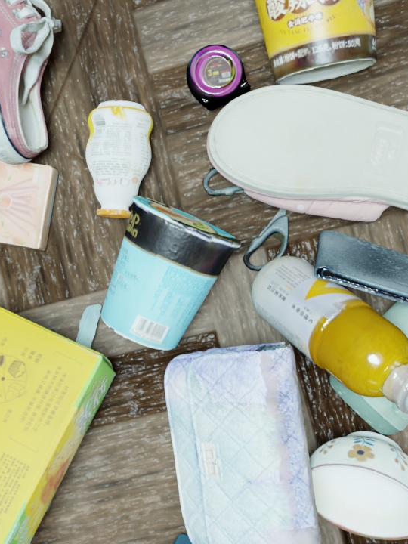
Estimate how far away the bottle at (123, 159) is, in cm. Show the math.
Opposite edges: (120, 100), (115, 218)
Actual span ≈ 11.4 cm
Apparent span = √((120 - 115)² + (218 - 100)²) = 118 px
Focal length ≈ 690 px
Distance from the camera = focal length × actual span / apparent span = 690 × 11.4 / 118 = 66.7 cm
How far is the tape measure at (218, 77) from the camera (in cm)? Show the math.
Opposite edges: (199, 50), (229, 101)
Actual span ≈ 5.9 cm
Apparent span = √((229 - 199)² + (101 - 50)²) = 59 px
Distance from the camera = focal length × actual span / apparent span = 690 × 5.9 / 59 = 69.0 cm
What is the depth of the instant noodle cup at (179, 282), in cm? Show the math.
Opposite edges: (191, 215), (136, 343)
Actual span ≈ 13.2 cm
Apparent span = √((191 - 136)² + (343 - 215)²) = 139 px
Distance from the camera = focal length × actual span / apparent span = 690 × 13.2 / 139 = 65.5 cm
